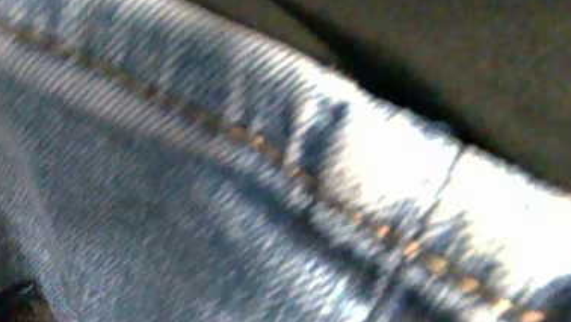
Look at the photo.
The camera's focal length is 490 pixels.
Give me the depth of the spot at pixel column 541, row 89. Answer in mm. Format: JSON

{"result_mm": 75}

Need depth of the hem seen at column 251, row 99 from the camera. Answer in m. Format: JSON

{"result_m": 0.080}

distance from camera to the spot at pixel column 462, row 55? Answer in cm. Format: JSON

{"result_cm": 7.5}

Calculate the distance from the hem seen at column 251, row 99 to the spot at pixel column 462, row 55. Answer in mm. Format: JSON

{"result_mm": 33}

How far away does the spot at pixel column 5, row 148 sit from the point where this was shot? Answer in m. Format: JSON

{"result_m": 0.089}

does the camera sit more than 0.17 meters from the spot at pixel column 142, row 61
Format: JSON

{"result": false}

